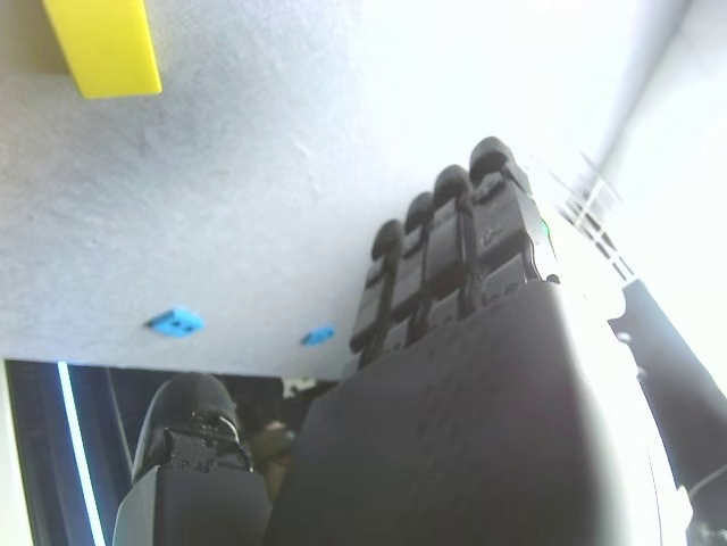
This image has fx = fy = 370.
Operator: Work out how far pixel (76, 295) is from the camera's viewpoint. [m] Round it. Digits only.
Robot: 0.26
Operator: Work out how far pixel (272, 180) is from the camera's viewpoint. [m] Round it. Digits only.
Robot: 0.25
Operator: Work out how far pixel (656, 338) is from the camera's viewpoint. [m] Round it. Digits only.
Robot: 0.64
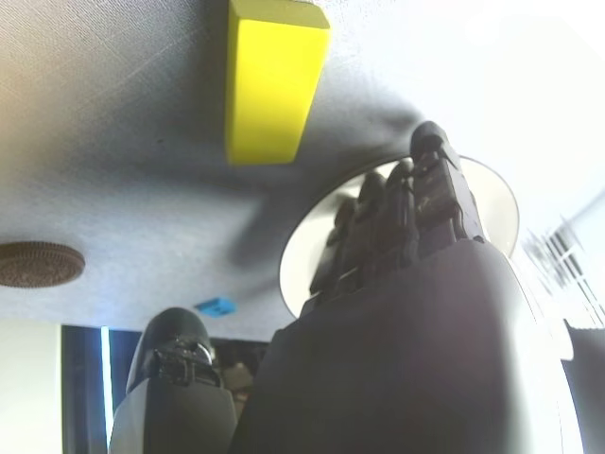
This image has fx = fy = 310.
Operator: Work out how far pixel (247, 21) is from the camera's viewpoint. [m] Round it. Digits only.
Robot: 0.08
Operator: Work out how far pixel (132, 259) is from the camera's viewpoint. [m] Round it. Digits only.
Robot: 0.20
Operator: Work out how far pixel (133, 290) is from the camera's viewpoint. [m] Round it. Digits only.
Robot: 0.24
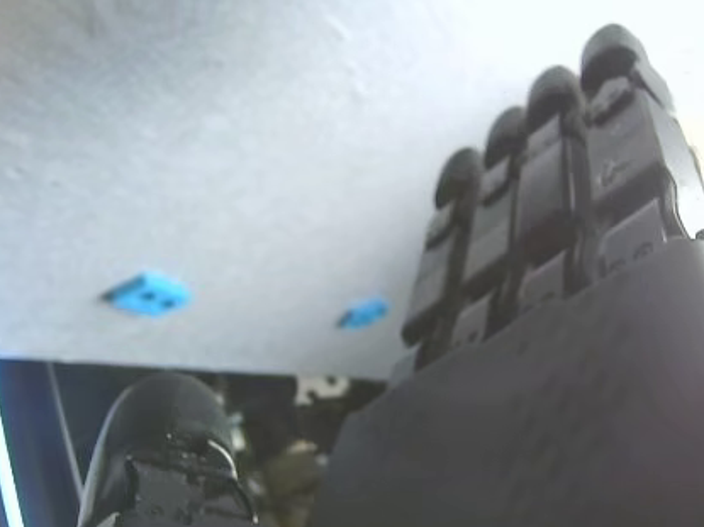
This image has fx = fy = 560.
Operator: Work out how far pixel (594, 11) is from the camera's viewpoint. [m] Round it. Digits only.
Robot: 0.29
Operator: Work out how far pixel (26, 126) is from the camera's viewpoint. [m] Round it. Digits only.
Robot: 0.23
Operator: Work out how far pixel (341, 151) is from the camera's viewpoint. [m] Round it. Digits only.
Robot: 0.32
